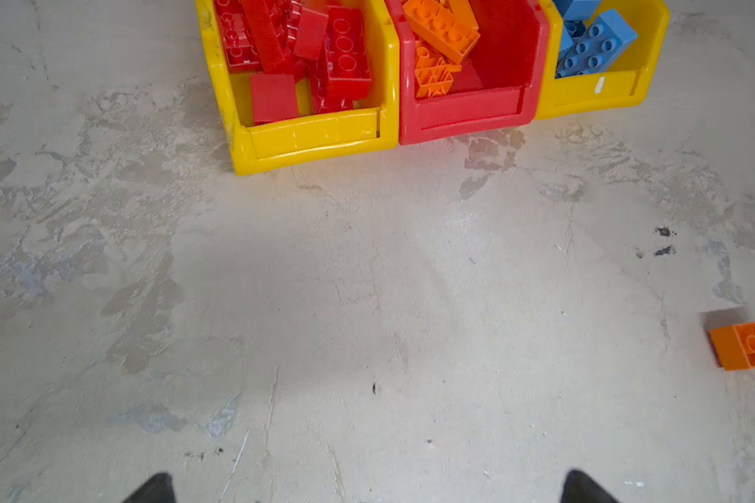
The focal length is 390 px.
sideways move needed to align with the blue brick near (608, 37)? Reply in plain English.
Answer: That's 197 millimeters to the right.
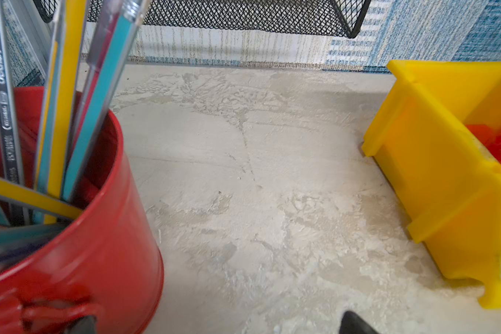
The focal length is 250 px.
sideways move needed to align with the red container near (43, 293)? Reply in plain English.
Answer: That's 57 millimeters to the left.
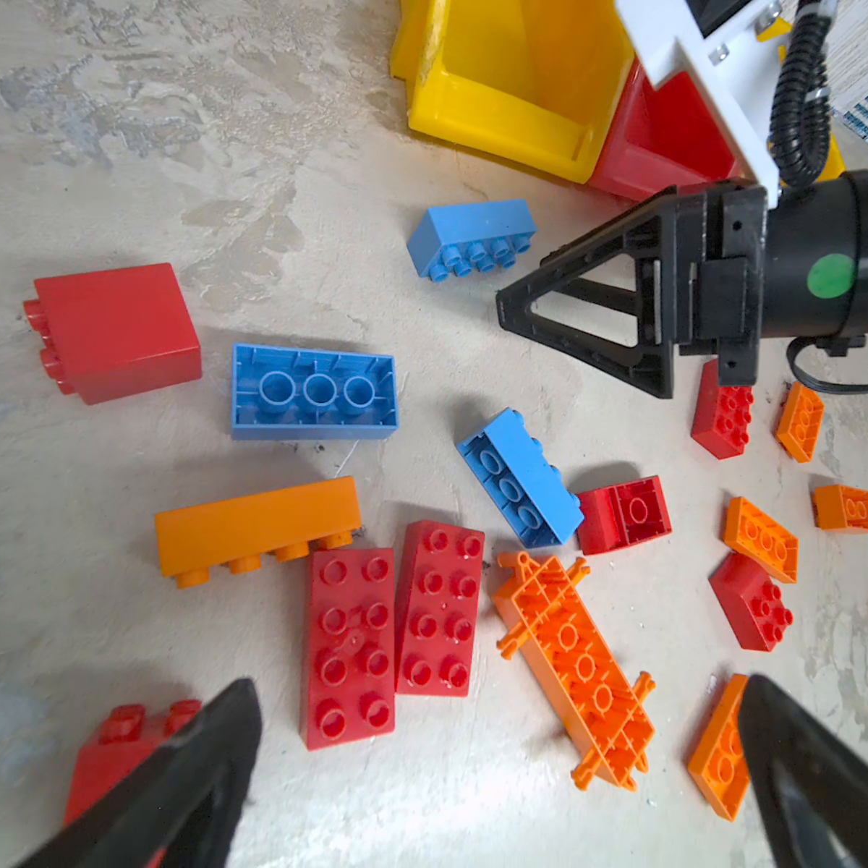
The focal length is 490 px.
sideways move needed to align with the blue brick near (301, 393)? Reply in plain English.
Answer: That's 81 millimeters to the left.
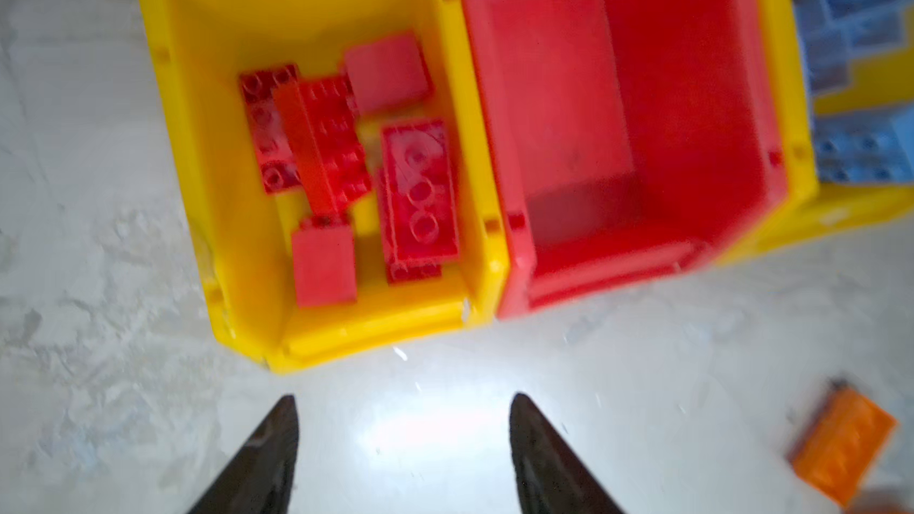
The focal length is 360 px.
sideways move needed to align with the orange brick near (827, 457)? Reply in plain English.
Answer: That's 271 millimeters to the right.
